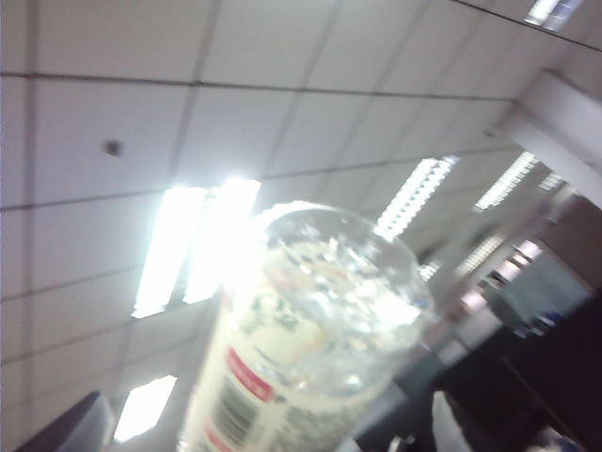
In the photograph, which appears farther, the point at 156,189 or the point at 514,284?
the point at 514,284

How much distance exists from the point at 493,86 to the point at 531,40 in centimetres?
36.5

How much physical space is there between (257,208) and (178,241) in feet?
1.65

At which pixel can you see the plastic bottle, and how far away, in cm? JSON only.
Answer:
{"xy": [301, 340], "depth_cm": 12.8}

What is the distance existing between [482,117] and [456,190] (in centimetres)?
103.5

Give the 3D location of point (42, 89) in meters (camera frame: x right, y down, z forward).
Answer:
(-0.864, -0.445, 1.390)

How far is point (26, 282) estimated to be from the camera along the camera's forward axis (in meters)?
1.97

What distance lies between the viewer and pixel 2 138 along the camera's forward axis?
56.33 inches

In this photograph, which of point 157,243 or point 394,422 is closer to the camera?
point 394,422

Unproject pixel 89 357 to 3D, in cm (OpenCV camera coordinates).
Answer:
(-141.2, 83.8, 276.6)

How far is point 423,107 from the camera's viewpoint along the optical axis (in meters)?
2.83

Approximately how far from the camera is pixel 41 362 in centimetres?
251.1

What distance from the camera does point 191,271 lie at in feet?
8.88

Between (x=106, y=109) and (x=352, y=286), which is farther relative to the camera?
(x=106, y=109)

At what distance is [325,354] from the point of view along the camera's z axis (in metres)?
0.13

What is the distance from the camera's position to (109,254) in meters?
2.13

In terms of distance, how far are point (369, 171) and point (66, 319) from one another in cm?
210.2

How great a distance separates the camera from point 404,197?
3714mm
